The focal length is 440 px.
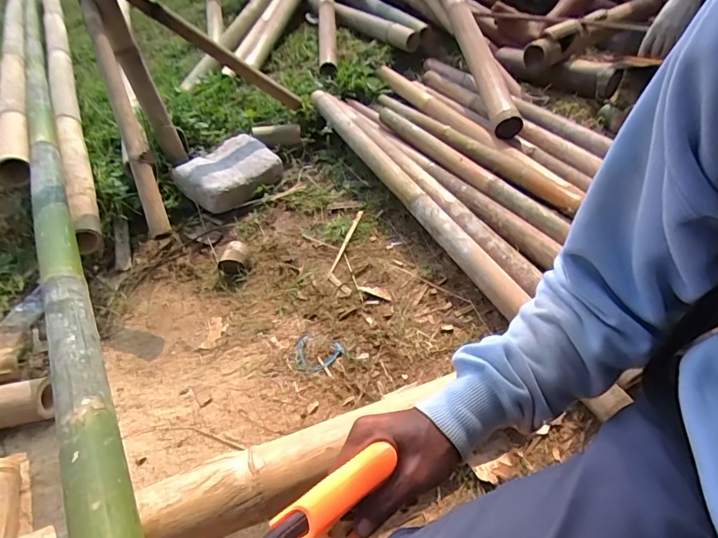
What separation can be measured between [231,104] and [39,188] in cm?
65.1

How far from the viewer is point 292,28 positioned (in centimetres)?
178.5

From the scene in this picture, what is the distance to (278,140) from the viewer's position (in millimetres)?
1283

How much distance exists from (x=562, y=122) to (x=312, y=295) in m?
0.86

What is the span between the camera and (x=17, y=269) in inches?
40.86

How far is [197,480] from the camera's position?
1.780 feet

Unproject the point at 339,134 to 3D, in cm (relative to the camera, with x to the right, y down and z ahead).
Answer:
(-5.7, -38.4, 126.1)

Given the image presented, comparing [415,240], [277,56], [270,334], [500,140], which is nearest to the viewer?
[270,334]

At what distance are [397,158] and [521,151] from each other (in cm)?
33.2

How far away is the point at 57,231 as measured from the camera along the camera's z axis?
0.80 m

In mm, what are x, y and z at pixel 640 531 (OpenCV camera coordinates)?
(164, 153, 258)

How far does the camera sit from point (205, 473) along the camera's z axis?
54.9 cm

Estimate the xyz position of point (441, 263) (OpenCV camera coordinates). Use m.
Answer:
(0.184, -0.012, 0.987)

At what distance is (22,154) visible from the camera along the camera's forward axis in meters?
1.10

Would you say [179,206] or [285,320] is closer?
[285,320]

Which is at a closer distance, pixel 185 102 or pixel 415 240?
pixel 415 240

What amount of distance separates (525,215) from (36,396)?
985 millimetres

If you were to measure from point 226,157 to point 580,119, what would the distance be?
106.6cm

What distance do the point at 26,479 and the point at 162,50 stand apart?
5.597ft

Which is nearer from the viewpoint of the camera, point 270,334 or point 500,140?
point 270,334

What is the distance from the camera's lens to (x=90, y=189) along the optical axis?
1081 mm

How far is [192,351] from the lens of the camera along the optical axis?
867mm

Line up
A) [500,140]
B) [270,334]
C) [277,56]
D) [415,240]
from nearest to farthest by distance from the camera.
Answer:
[270,334] < [415,240] < [500,140] < [277,56]
